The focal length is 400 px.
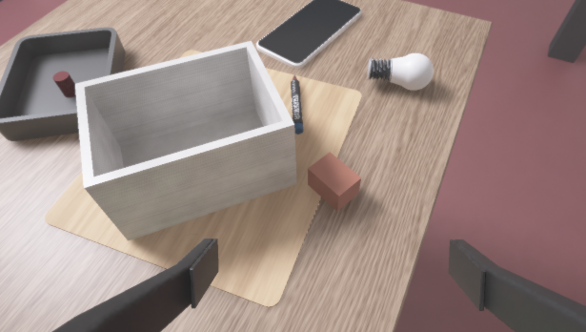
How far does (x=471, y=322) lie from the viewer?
3.271ft

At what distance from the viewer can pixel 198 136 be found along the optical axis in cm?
42.6

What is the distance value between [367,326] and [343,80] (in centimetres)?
28.5

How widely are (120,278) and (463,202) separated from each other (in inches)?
43.01

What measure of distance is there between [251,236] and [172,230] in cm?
7.2

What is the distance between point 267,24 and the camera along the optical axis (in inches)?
21.71

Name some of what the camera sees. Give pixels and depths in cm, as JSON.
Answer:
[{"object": "bin", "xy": [179, 122], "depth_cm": 42.4}, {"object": "block", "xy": [333, 180], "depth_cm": 35.9}, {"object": "cap", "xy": [65, 84], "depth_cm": 45.5}, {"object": "tray", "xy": [38, 87], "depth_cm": 48.3}, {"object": "pen", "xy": [296, 106], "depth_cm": 43.8}, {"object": "phone", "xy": [309, 31], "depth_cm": 52.6}]

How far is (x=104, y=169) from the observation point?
1.089 feet

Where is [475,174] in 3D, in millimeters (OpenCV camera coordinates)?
(592, 27, 1265)

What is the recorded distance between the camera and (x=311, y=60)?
0.50m

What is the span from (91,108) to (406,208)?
0.980ft

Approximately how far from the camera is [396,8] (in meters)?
0.57

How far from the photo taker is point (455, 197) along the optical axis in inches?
47.93

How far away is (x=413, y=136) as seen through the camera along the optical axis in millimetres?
424

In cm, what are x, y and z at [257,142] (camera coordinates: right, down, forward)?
(-2.8, -1.9, 32.2)
